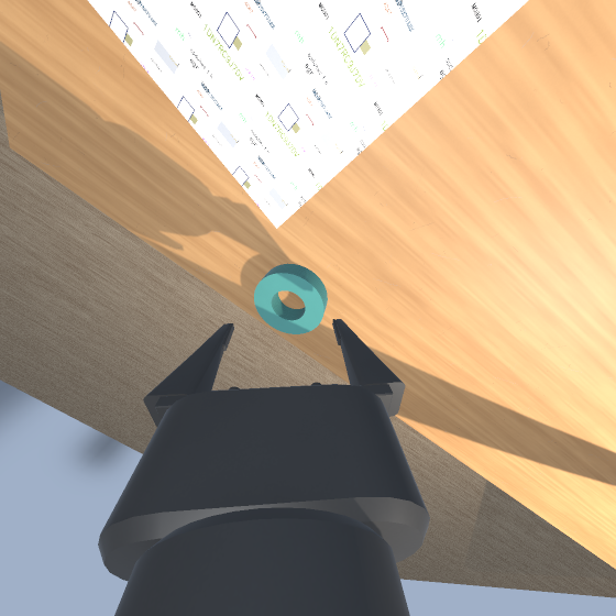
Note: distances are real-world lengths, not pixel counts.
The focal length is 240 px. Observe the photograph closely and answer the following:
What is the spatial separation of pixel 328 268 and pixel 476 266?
11.1cm

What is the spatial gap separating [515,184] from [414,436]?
6.024ft

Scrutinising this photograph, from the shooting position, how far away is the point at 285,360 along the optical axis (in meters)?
1.48

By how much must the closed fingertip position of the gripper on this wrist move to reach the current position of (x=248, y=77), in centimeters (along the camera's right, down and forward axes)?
(-1.9, -15.3, -3.0)

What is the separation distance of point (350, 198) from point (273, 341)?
1.29 m

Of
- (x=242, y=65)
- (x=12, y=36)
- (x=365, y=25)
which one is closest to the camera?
(x=365, y=25)

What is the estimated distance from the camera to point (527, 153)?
0.14 meters

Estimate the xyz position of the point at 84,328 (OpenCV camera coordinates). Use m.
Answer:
(-1.726, 0.157, 1.821)

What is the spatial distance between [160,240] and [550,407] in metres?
0.41

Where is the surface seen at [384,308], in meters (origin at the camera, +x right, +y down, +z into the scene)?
(0.069, 0.001, 0.213)

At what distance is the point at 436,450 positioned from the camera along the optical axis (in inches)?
64.33

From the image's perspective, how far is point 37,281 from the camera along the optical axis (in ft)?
5.32

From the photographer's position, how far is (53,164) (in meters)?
0.21

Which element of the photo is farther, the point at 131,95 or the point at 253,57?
the point at 131,95

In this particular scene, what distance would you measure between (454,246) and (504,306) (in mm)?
67

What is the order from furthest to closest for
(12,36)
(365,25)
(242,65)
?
(12,36) → (242,65) → (365,25)

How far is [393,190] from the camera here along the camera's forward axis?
160mm

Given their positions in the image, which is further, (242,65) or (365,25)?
(242,65)

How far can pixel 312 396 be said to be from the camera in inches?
3.46

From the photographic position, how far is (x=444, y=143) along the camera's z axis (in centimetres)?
14.1

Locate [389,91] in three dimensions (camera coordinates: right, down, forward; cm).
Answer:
(4.6, -12.2, 13.4)

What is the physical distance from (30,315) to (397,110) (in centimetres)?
289.4

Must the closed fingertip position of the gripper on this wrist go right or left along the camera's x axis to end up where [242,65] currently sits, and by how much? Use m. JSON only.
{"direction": "left", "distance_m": 0.021}

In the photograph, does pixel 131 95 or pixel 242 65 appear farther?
pixel 131 95

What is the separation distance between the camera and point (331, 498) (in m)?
0.06

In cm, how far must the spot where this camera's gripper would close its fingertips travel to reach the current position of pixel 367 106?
14.6
